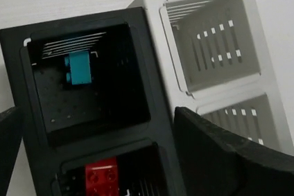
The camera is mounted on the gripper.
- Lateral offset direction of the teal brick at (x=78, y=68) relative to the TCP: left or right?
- left
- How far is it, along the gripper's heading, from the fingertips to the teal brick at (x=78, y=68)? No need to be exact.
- 0.10 meters
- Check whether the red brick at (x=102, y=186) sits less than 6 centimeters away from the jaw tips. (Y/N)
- N
